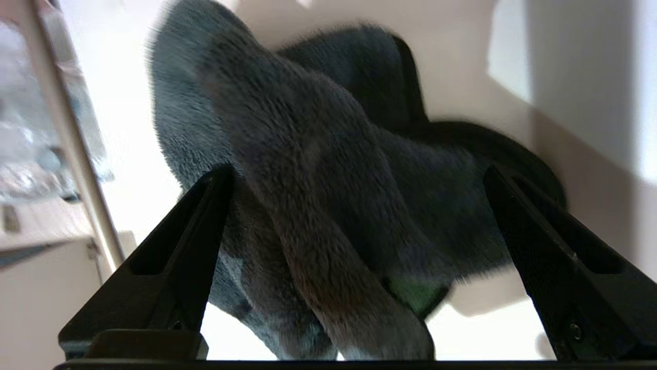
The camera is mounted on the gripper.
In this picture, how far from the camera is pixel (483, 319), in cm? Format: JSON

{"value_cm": 17.5}

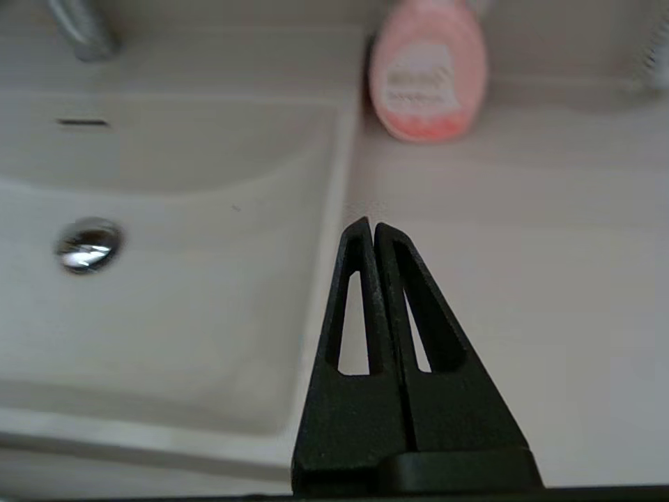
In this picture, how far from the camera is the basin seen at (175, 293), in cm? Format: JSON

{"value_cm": 45.9}

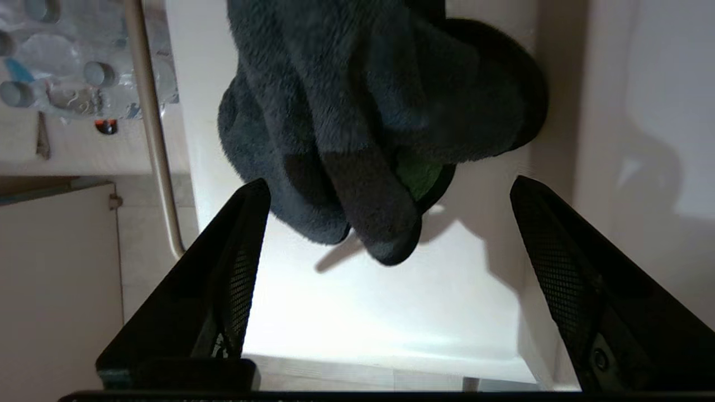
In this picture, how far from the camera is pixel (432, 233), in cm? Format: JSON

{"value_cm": 22.1}

